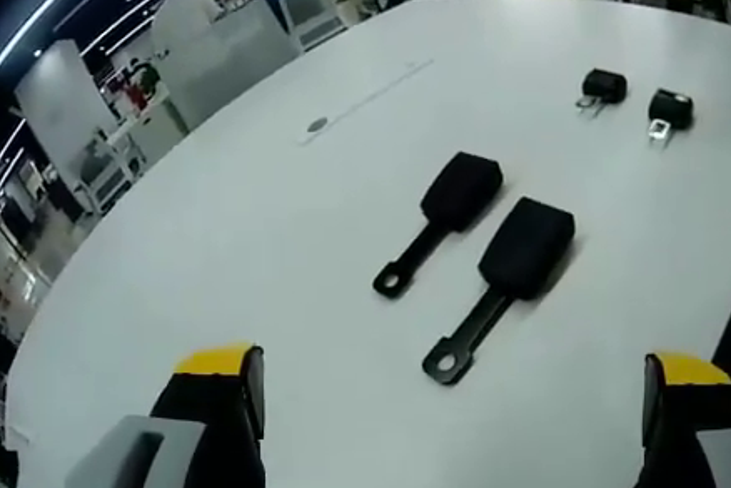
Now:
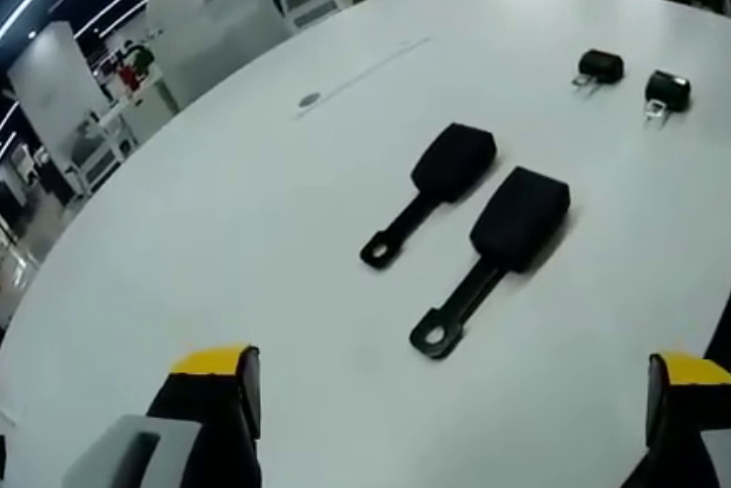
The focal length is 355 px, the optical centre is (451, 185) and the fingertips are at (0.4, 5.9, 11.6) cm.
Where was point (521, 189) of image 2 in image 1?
[527, 220]
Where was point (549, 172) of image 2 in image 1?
[554, 203]
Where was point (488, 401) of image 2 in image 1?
[497, 424]
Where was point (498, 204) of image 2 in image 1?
[505, 235]
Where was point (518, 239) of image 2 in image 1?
[525, 269]
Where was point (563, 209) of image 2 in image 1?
[567, 237]
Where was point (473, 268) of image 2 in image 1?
[482, 297]
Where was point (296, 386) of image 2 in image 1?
[310, 409]
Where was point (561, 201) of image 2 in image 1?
[566, 229]
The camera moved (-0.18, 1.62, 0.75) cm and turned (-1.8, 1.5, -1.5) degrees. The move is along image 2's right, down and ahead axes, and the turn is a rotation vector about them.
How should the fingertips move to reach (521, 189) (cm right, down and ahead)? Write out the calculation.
In image 1: (527, 220)
Lens distortion: small
With the camera's turn undone = (527, 220) rotated by (1.8, -1.5, 1.5) degrees = (516, 210)
Parallax in y = 210 - 189 = 21 px
Pixels from centre = 210 - 185 = 25 px
Depth = (focal length * move down - pixels from centre * move ahead) / parallax = (355 * 1.62 - 25 * 0.75) / 21 = (575.1 - 18.75) / 21 = 556.35 / 21 = 26.5 cm
Right of the camera = (x - centre x) * depth / focal length = (521 - 451) * 26.5 / 355 = 5.2 cm
Down from the camera = (y - centre y) * depth / focal length = (189 - 185) * 26.5 / 355 = 0.3 cm
Offset = (right, down, depth) - fingertips = (5.2, 0.3, 26.5) - (0.4, 5.9, 11.6) = (4.8, -5.6, 14.9) cm
Is that point where the fingertips would close? no
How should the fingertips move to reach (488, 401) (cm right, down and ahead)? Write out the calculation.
In image 1: (497, 424)
Lens distortion: too large to triangulate
Depth by eye ~ 18.3 cm
Right of the camera ~ 2.2 cm
Down from the camera ~ 12.9 cm
Offset = (right, down, depth) - fingertips = (2.2, 12.9, 18.3) - (0.4, 5.9, 11.6) = (1.8, 7.0, 6.7) cm
Is that point where the fingertips would close? no
